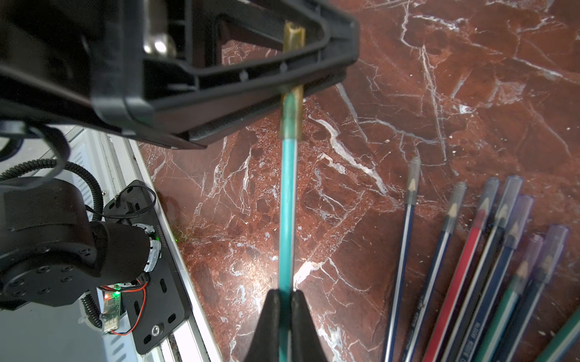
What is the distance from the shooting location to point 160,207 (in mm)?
285

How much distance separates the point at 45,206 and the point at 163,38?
17.9 centimetres

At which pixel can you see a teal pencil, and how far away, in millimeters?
(287, 203), 89 millimeters

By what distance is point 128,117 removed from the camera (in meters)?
0.060

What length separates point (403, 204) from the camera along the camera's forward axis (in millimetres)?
200

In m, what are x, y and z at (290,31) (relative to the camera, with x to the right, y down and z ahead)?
(0.003, -0.056, 0.081)

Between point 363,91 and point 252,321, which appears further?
point 363,91

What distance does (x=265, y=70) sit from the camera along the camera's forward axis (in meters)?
0.072

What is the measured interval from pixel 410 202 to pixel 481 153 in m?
0.083

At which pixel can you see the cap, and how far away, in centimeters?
[291,119], 8.5 centimeters

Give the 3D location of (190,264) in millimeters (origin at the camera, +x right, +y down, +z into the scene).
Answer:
(-113, 92, 246)

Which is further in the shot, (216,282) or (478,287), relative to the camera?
(216,282)

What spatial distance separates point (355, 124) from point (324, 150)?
4.6 cm

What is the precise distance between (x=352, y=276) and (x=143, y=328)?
0.234 meters

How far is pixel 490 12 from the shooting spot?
0.233m

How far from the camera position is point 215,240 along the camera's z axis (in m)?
0.246

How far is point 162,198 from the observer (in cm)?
29.0

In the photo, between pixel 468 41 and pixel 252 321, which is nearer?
pixel 252 321

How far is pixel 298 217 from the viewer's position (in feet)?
0.741

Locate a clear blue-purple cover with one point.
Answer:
(511, 194)
